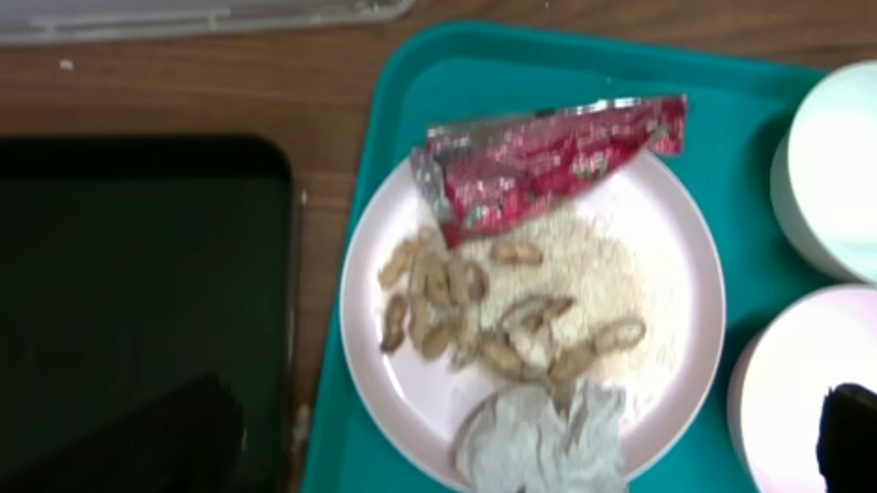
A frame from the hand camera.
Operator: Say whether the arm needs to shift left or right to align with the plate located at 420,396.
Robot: Left.
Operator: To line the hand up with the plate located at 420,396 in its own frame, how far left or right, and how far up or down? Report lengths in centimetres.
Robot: Left 5.3 cm and down 14.3 cm.
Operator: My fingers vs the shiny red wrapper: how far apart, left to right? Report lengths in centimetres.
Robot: Left 1.3 cm.
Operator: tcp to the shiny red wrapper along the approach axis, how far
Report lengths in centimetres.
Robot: 18.0 cm.
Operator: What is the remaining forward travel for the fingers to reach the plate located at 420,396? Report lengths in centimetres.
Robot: 14.6 cm.
